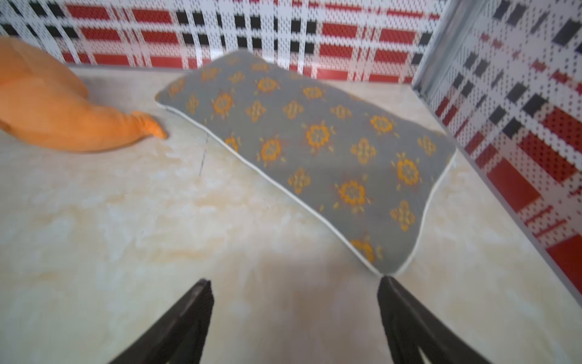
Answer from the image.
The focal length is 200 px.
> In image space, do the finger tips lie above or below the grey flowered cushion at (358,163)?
below
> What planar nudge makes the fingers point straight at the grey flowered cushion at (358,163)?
59 millimeters right / 16 millimeters up
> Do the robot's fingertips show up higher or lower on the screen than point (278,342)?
higher
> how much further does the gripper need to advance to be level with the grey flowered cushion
111 millimeters
